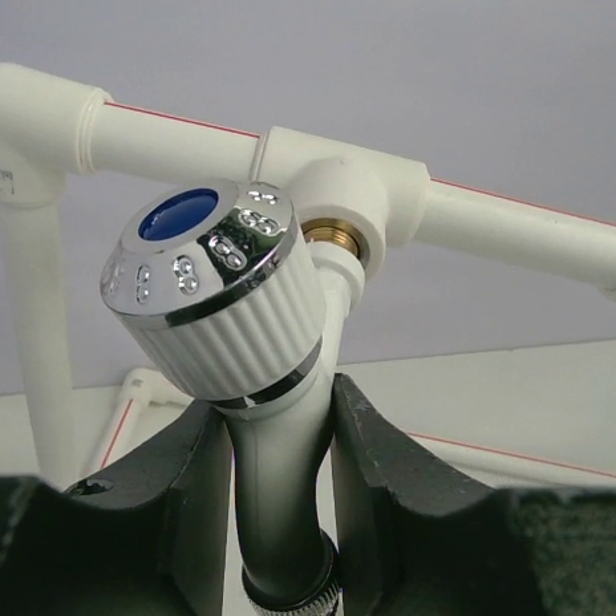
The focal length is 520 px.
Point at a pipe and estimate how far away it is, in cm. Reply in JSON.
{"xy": [474, 222], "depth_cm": 19.6}
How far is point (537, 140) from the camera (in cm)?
51.4
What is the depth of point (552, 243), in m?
0.196
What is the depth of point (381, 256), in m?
0.177
